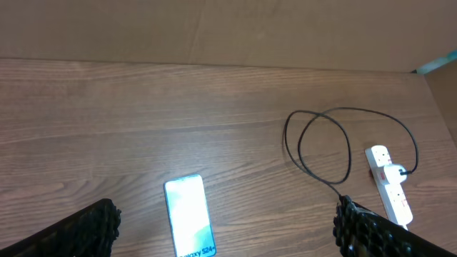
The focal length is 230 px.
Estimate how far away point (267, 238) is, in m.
0.49
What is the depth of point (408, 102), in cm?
79.3
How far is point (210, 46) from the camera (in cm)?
52.4
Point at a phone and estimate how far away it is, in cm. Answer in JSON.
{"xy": [194, 242], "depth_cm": 44.0}
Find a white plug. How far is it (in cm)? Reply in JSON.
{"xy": [386, 170], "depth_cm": 59.0}
